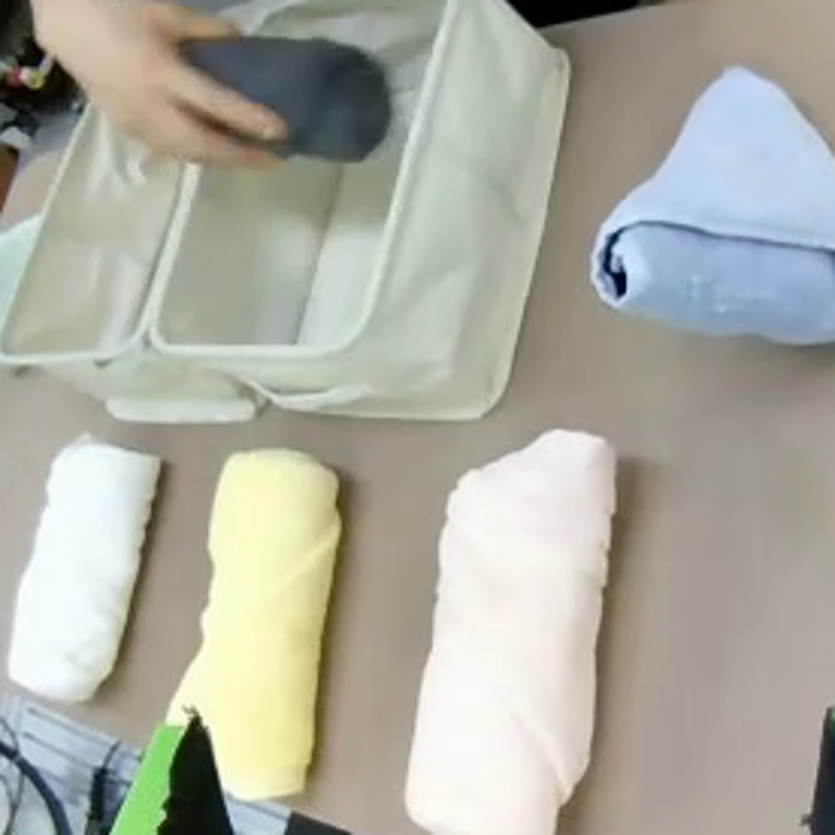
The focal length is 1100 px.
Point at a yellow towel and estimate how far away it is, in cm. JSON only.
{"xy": [249, 682], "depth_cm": 68.3}
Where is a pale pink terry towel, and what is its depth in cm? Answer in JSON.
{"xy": [506, 718], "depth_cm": 57.0}
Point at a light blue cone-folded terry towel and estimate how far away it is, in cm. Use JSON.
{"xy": [748, 240], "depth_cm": 51.3}
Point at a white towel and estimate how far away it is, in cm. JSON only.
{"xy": [77, 588], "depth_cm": 81.7}
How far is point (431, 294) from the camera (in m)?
0.649
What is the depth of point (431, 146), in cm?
63.7
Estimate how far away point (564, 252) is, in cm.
72.9
